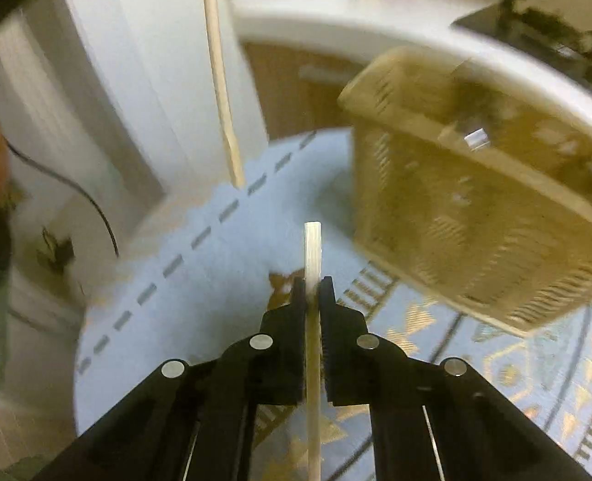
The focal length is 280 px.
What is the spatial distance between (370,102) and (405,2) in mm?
397

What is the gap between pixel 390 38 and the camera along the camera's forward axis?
0.235 metres

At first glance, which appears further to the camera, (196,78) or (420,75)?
(196,78)

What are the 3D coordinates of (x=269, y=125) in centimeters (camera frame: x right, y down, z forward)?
(-6.1, -25.2, 58.4)

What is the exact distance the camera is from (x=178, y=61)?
1.180ft

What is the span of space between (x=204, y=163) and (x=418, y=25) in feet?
1.484

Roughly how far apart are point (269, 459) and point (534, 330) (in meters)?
0.218

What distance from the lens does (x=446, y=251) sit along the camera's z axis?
144 mm

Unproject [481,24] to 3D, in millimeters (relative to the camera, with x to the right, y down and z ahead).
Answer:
(242, -283, 228)

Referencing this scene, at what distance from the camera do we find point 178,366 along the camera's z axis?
7.0 centimetres

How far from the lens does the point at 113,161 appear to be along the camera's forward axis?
64.3cm

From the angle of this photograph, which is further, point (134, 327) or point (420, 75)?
point (134, 327)

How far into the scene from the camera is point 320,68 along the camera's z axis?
0.348m

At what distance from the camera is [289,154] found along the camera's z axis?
30.8 cm

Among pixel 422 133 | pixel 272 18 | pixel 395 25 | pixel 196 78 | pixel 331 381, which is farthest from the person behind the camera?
pixel 196 78

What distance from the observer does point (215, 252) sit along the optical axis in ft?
0.852

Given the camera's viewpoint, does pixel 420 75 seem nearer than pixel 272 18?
Yes

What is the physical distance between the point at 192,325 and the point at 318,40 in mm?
364

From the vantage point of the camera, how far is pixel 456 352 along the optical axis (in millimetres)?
173

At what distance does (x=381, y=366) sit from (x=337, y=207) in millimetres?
199

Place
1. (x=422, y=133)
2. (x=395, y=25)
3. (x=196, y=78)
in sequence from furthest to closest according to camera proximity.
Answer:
(x=196, y=78)
(x=395, y=25)
(x=422, y=133)

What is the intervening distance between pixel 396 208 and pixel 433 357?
4.59 inches

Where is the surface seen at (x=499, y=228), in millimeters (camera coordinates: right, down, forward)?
(90, -4, 102)
